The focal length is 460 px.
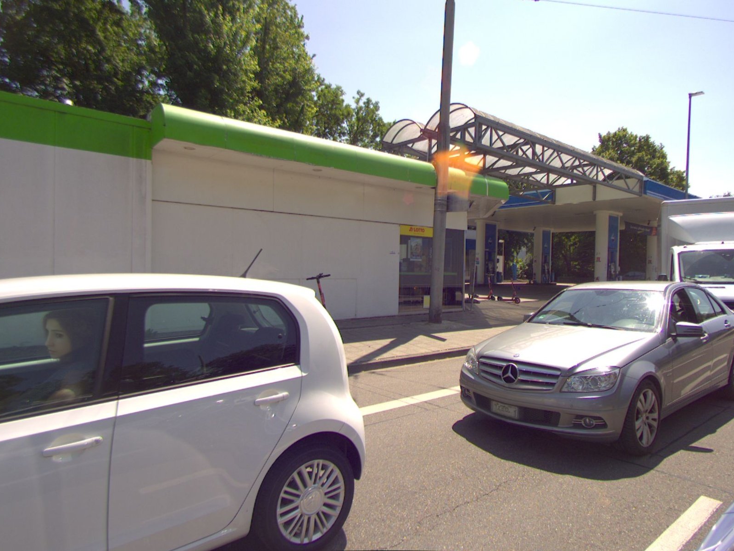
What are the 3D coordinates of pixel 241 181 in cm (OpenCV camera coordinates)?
(-259, -189, 957)

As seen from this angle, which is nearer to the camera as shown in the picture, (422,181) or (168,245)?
(168,245)

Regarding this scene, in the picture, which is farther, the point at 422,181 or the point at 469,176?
the point at 469,176

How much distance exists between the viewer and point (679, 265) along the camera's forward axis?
29.7ft

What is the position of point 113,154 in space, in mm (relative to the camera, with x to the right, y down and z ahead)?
(-4322, -1990, 7968)

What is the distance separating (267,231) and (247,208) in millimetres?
630

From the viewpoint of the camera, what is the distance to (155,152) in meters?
8.60

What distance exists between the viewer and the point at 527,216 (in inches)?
1199

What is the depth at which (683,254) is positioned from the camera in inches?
414

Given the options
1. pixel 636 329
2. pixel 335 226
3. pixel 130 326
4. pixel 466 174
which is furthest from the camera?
pixel 466 174

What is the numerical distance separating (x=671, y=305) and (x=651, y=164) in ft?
167

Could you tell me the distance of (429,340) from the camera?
9.45 m

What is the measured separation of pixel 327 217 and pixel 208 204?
2812 millimetres

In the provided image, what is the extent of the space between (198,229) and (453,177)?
6.35 metres

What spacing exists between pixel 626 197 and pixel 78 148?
2231 centimetres

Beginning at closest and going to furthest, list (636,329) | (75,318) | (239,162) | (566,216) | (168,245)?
(75,318) → (636,329) → (168,245) → (239,162) → (566,216)

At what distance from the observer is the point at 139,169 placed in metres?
8.23

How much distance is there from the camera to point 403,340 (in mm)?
9269

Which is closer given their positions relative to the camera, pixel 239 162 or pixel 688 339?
pixel 688 339

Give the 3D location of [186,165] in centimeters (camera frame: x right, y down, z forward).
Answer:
(-345, -202, 888)

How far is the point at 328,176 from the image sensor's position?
10.8m

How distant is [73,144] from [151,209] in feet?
5.00

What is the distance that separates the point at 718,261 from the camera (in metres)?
9.55
